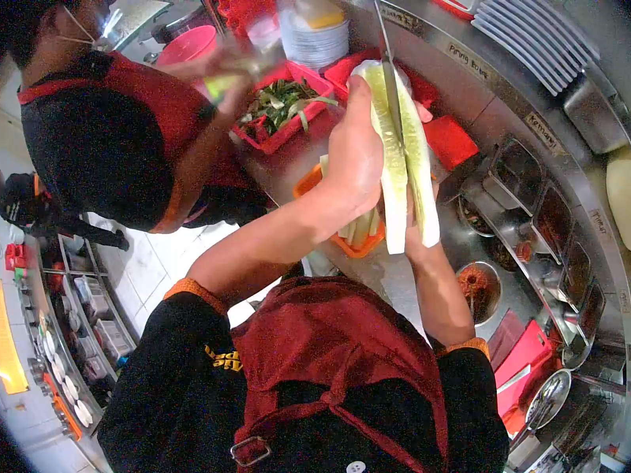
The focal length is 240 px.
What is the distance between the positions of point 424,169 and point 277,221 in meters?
0.16

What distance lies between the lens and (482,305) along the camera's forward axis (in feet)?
1.77

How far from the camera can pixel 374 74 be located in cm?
18.7

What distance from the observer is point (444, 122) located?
61.9 centimetres

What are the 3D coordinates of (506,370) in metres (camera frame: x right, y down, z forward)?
(0.608, 0.439, 0.512)

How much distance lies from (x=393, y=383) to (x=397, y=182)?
0.19 metres

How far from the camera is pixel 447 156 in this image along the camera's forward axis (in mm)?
608

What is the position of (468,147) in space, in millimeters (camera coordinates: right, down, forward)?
(460, -275, 596)

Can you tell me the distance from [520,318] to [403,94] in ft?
2.65

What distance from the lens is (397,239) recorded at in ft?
0.85

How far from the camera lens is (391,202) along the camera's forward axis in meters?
0.24

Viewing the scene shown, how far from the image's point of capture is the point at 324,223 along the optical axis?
9.10 inches

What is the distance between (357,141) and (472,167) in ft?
2.01

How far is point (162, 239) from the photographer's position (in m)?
1.81

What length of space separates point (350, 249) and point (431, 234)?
32.6 centimetres

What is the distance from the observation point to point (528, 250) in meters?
0.45

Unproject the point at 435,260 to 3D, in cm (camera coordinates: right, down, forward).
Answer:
(16.8, 3.4, 31.1)
